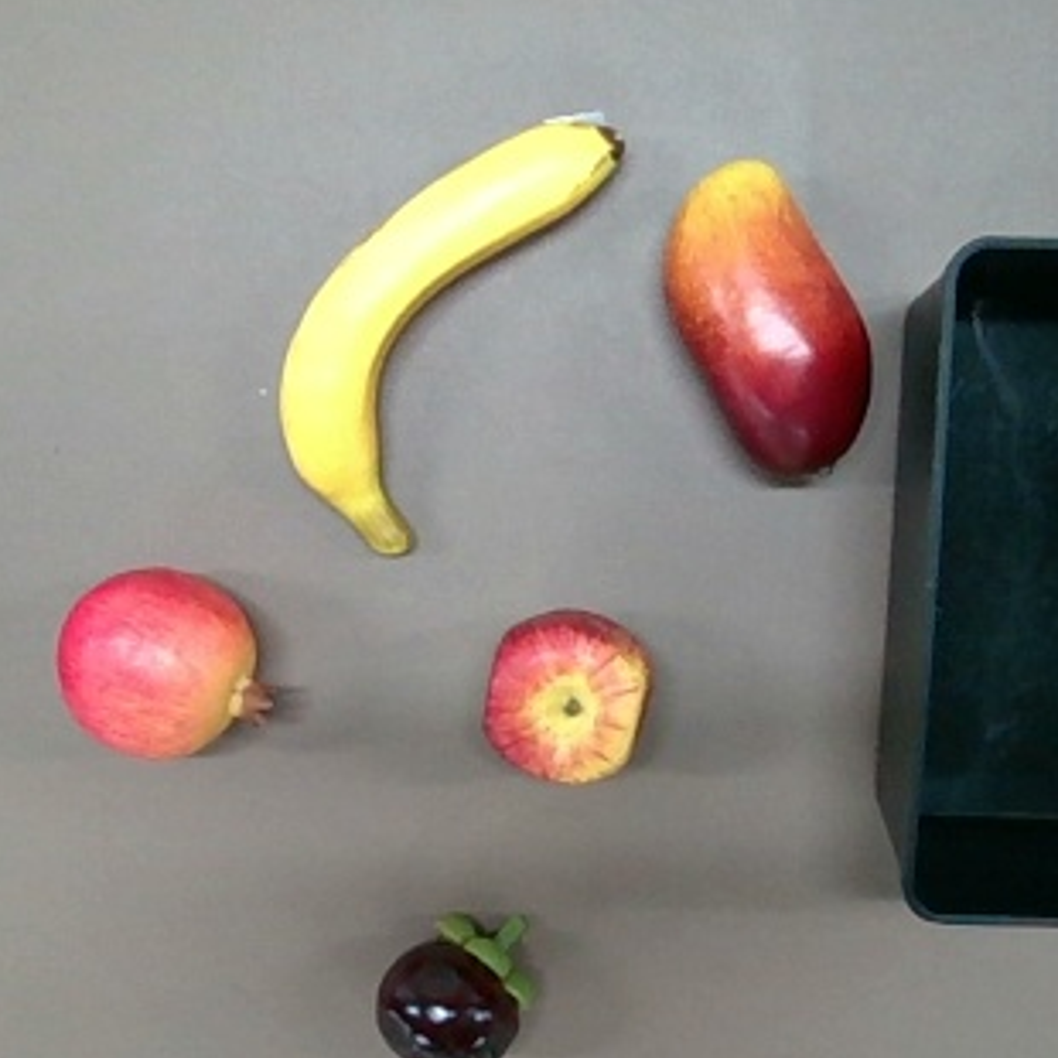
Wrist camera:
the red fruit seen at (158, 646) physical width ... 76 mm.
the banana distance to camera ... 505 mm.
camera-to-red fruit seen at (158, 646) distance ... 508 mm.
